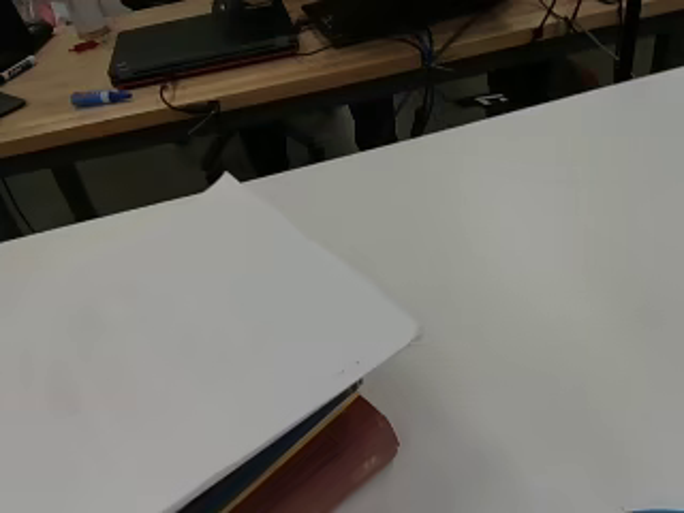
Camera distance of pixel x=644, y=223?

58.0 cm

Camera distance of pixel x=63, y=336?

38.8 cm

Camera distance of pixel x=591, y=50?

124.4 cm

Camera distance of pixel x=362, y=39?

121.9 cm

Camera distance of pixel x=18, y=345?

38.8 cm

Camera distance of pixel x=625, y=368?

47.0 cm

